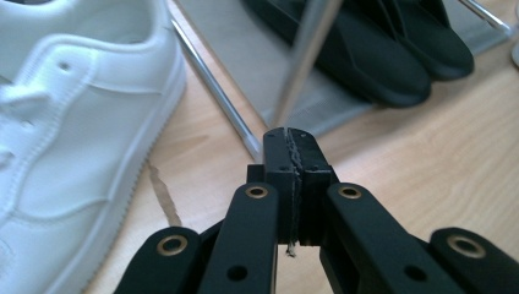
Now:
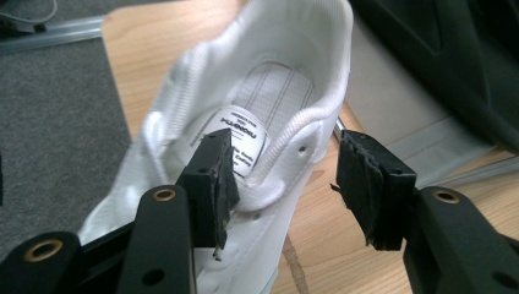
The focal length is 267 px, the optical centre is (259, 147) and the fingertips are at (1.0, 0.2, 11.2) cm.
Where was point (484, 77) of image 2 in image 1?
[344, 42]
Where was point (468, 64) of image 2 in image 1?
[330, 32]
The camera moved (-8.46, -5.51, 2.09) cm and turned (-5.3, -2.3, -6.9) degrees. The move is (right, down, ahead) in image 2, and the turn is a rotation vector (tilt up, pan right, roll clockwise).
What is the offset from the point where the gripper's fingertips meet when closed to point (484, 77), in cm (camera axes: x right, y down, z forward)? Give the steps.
Match in image 1: (344, 42)
Lens distortion: small
With the camera's turn undone = (344, 42) rotated by (5.3, 2.3, 6.9) degrees = (374, 23)
Shift in x = 374 − 484 = -110 px
Pixels from centre = 374 − 259 = 115 px
Depth = (focal length × move right − pixels from centre × move ahead) ÷ shift = (267 × (-8.46) − 115 × 2.09) ÷ (-110) = (-2258.82 − 240.35) ÷ (-110) = -2499.17 ÷ (-110) = 22.7 cm
Right of the camera ≈ 19.3 cm
Down from the camera ≈ -6.0 cm
Offset = (right, down, depth) − fingertips = (19.3, -6.0, 22.7) − (1.0, 0.2, 11.2) = (18.3, -6.2, 11.5) cm
Between the fingers? no
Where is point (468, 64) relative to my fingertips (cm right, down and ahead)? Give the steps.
Match in image 1: (330, 32)
Lens distortion: small
With the camera's turn undone = (330, 32) rotated by (5.3, 2.3, 6.9) degrees = (361, 11)
Shift in x = 361 − 468 = -107 px
Pixels from centre = 361 − 259 = 102 px
Depth = (focal length × move right − pixels from centre × move ahead) ÷ shift = (267 × (-8.46) − 102 × 2.09) ÷ (-107) = (-2258.82 − 213.18) ÷ (-107) = -2472 ÷ (-107) = 23.1 cm
Right of the camera ≈ 18.3 cm
Down from the camera ≈ -7.3 cm
Offset = (right, down, depth) − fingertips = (18.3, -7.3, 23.1) − (1.0, 0.2, 11.2) = (17.3, -7.5, 11.9) cm
Between the fingers? no
